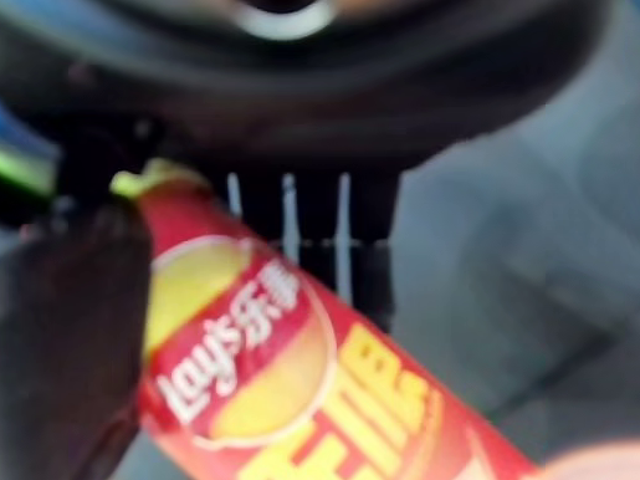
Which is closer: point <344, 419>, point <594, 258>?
point <344, 419>
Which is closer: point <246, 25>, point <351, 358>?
point <246, 25>
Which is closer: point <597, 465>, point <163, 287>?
point <163, 287>
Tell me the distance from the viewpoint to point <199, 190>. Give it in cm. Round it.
roughly 9 centimeters
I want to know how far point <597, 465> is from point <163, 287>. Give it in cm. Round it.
roughly 18 centimeters
